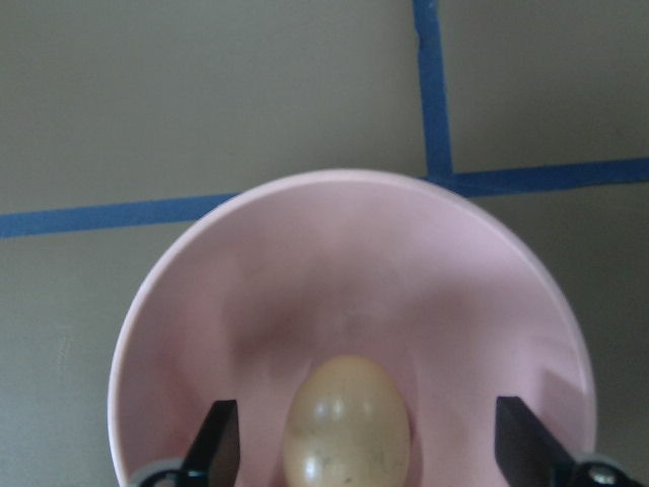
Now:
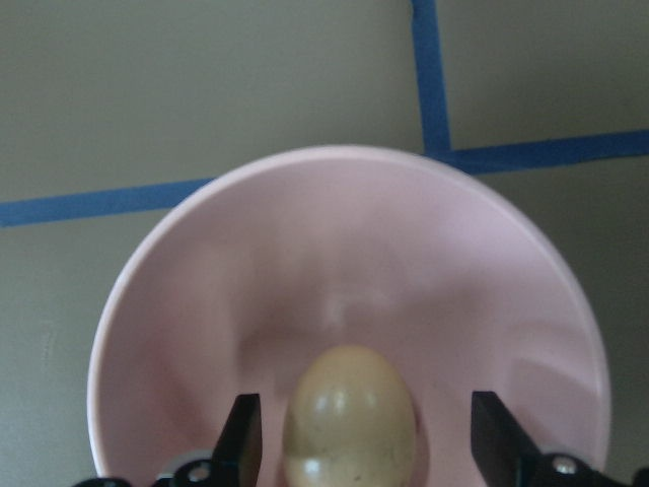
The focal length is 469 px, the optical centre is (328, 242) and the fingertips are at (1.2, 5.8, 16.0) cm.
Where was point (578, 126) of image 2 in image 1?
[572, 154]
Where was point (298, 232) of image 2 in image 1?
[307, 248]
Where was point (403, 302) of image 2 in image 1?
[404, 317]
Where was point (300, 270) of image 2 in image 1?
[305, 284]
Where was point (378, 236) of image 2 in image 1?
[383, 254]
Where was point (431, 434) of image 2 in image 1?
[425, 442]
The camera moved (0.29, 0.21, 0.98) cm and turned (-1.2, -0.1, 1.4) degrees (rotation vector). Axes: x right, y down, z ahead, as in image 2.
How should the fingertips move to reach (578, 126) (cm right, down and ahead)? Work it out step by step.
In image 1: (572, 154)
Lens distortion: small
Without the rotation = (572, 154) rotated by (1.2, 0.1, -1.4) degrees = (572, 138)
Disparity in y = 138 - 126 = 12 px
Pixels from centre = 138 - 242 = -104 px
Depth = (focal length * move down - pixels from centre * move ahead) / disparity = (469 * 0.21 - (-104) * 0.98) / 12 = (98.49 - (-101.92)) / 12 = 200.41 / 12 = 16.7 cm
Right of the camera = (x - centre x) * depth / focal length = (578 - 328) * 16.7 / 469 = 8.9 cm
Down from the camera = (y - centre y) * depth / focal length = (126 - 242) * 16.7 / 469 = -4.1 cm
From the fingertips = (right, down, depth) - fingertips = (8.9, -4.1, 16.7) - (1.2, 5.8, 16.0) = (7.7, -9.9, 0.7) cm
Between the fingers? no
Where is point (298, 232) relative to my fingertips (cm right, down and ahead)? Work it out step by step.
In image 1: (307, 248)
Lens distortion: small
Without the rotation = (307, 248) rotated by (1.2, 0.1, -1.4) degrees = (308, 239)
Disparity in x = 308 - 298 = 10 px
Pixels from centre = 308 - 328 = -20 px
Depth = (focal length * move right - pixels from centre * move ahead) / disparity = (469 * 0.29 - (-20) * 0.98) / 10 = (136.01 - (-19.6)) / 10 = 155.61 / 10 = 15.6 cm
Right of the camera = (x - centre x) * depth / focal length = (298 - 328) * 15.6 / 469 = -1.0 cm
Down from the camera = (y - centre y) * depth / focal length = (232 - 242) * 15.6 / 469 = -0.3 cm
From the fingertips = (right, down, depth) - fingertips = (-1.0, -0.3, 15.6) - (1.2, 5.8, 16.0) = (-2.2, -6.1, -0.4) cm
Between the fingers? no
